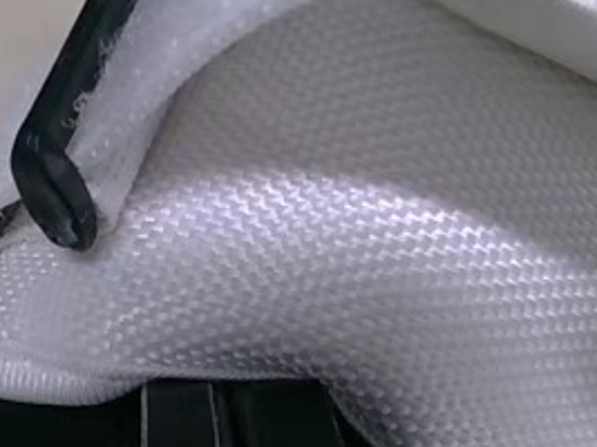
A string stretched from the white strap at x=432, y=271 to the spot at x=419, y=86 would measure 2 centimetres.
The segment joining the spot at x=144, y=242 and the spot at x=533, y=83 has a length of 4 centimetres.
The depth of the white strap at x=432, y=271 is 8 centimetres.
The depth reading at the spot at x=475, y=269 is 8 centimetres.
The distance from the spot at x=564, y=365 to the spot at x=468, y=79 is 3 centimetres.
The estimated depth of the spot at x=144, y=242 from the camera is 8 centimetres.
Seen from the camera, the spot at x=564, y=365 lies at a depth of 9 centimetres.
